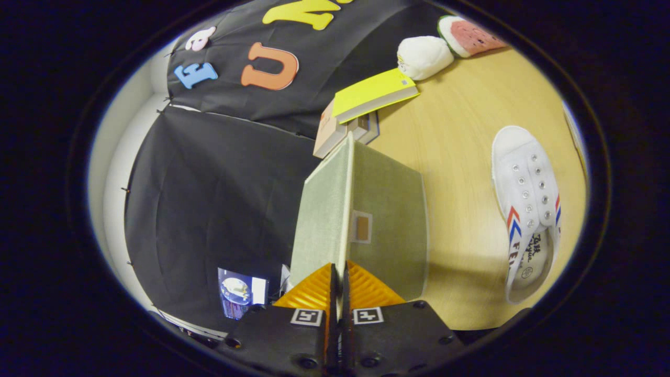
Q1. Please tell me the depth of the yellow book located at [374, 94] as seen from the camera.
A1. The depth of the yellow book located at [374, 94] is 38.0 centimetres.

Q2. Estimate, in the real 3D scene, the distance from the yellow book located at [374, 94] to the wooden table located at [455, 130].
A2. The 3D distance between the yellow book located at [374, 94] and the wooden table located at [455, 130] comes to 25.2 centimetres.

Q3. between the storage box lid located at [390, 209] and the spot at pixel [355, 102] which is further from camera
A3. In terms of distance to the camera, between the storage box lid located at [390, 209] and the spot at pixel [355, 102] the larger belongs to the spot at pixel [355, 102].

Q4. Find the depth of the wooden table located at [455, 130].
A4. The wooden table located at [455, 130] is at a depth of 24.7 centimetres.

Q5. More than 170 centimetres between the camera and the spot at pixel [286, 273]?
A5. No.

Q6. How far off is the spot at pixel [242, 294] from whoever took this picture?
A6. From where the picture was taken, the spot at pixel [242, 294] is about 59.3 centimetres away.

